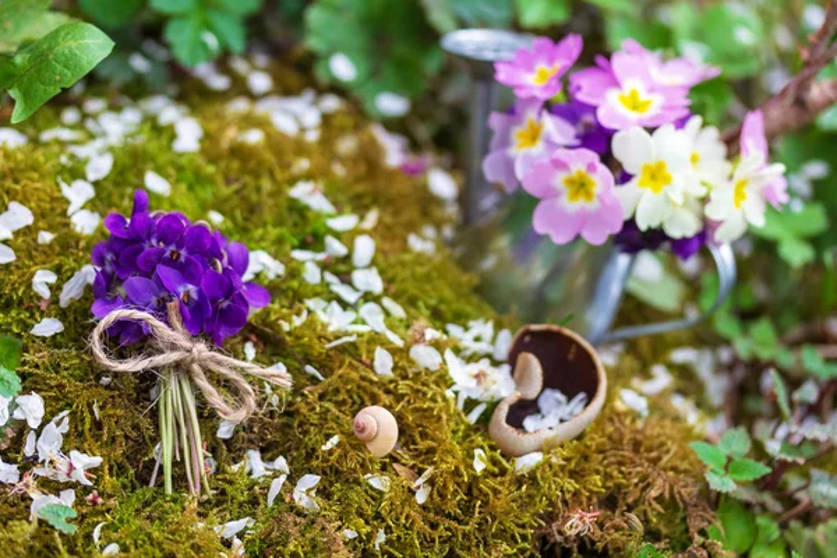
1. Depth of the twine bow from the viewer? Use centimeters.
32.6
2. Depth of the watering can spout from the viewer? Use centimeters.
43.1
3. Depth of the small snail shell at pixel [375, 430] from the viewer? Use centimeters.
33.6
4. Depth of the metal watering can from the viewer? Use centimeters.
40.2
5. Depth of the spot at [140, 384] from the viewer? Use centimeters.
33.9
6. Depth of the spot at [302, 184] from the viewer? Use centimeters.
41.5
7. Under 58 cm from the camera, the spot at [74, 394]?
Yes.
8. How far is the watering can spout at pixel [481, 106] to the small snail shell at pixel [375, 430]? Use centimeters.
14.6
